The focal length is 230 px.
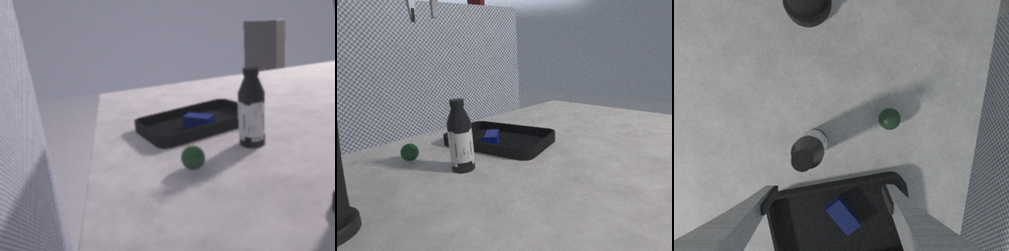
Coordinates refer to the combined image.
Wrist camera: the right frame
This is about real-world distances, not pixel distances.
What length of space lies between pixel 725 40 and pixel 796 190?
323mm

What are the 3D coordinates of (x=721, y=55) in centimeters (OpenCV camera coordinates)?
(-23.2, -13.6, 44.5)

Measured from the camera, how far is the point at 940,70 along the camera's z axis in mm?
446

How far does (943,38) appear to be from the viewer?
44.0 cm

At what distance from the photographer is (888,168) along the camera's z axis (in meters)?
0.468

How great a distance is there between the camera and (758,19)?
0.437 metres

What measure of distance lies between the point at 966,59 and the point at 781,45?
1.199ft

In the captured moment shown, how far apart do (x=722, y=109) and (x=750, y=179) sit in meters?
0.152

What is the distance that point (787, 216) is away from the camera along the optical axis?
1.562ft

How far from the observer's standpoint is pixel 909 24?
43.7 cm

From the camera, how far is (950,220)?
48.0 cm

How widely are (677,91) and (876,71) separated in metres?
0.393

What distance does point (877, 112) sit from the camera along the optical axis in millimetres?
456

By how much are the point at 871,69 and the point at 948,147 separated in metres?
0.227

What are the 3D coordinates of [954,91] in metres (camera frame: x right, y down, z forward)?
(0.227, -0.068, 0.451)

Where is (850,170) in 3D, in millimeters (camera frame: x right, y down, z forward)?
(20, 95, 469)

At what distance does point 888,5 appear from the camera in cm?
43.4
